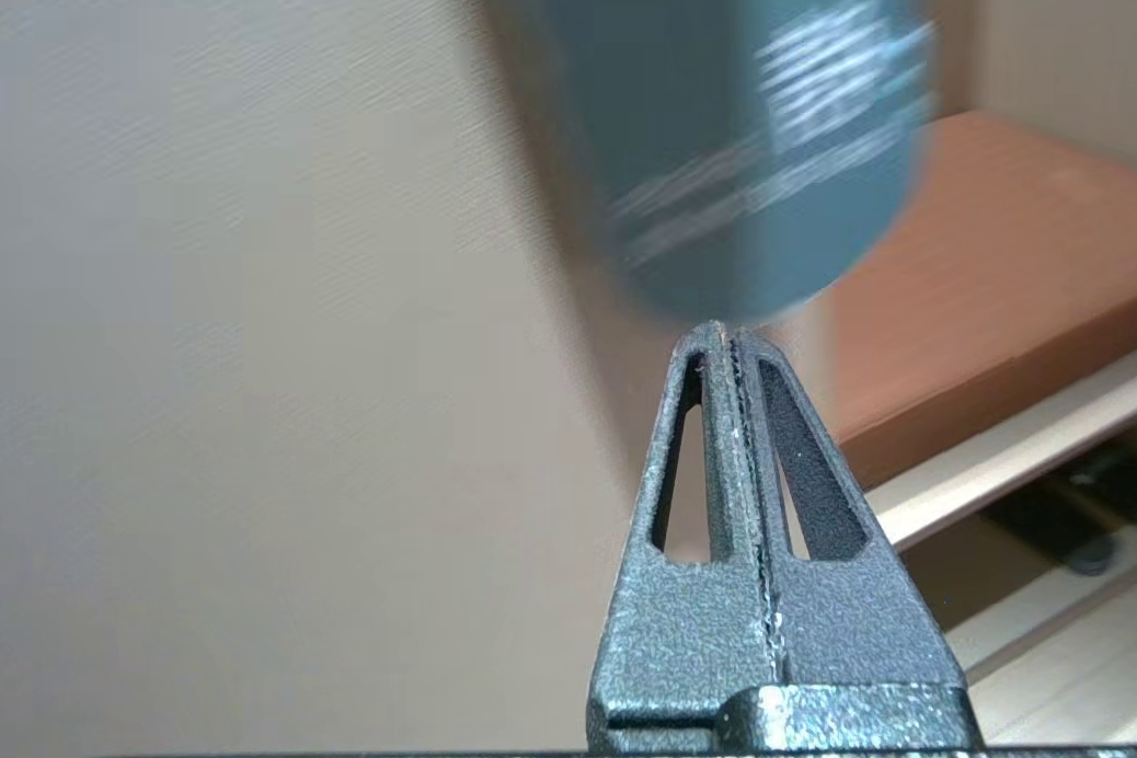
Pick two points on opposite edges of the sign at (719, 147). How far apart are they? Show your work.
Real span ≈ 8.9 cm
Endpoints: (569, 147), (917, 147)
Span in pixels = 917 - 569 = 348 px
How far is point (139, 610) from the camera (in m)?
0.222
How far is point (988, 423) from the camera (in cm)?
65.6
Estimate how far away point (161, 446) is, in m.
0.201
